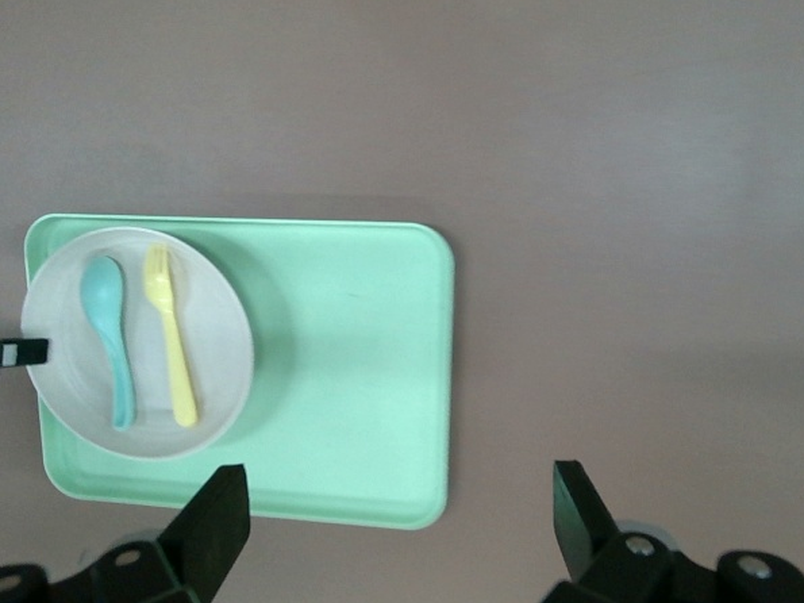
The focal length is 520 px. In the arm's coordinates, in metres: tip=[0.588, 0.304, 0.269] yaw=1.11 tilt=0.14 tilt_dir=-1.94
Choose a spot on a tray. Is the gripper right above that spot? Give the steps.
Tray: at (350, 361)
Going straight down, the gripper lands at: (464, 312)
Error right in the image ≈ -0.097 m
Error up in the image ≈ -0.044 m
Image right, in the arm's axes = (cos(yaw), sin(yaw)) = (cos(1.11), sin(1.11)) = (0.445, 0.896)
Image up, in the arm's axes = (-sin(yaw), cos(yaw)) = (-0.896, 0.445)
Move = error right · image right + error up · image up = -0.097 · (0.445, 0.896) + (-0.044) · (-0.896, 0.445) = (-0.004, -0.106) m
Target = tip + move = (0.588, 0.304) + (-0.004, -0.106) = (0.584, 0.198) m
Length of the move = √((-0.004)² + (-0.106)²) = 0.106 m
Lined up (within 0.02 m)? 0.106 ≥ 0.02, so no
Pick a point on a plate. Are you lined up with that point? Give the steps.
Plate: at (210, 321)
Going straight down, the gripper lands at: (464, 312)
Error right in the image ≈ -0.219 m
Error up in the image ≈ -0.009 m
Image right, in the arm's axes = (cos(yaw), sin(yaw)) = (cos(1.11), sin(1.11)) = (0.445, 0.896)
Image up, in the arm's axes = (-sin(yaw), cos(yaw)) = (-0.896, 0.445)
Move = error right · image right + error up · image up = -0.219 · (0.445, 0.896) + (-0.009) · (-0.896, 0.445) = (-0.089, -0.200) m
Target = tip + move = (0.588, 0.304) + (-0.089, -0.200) = (0.499, 0.104) m
Length of the move = √((-0.089)² + (-0.200)²) = 0.219 m
Lined up (within 0.02 m)? 0.219 ≥ 0.02, so no
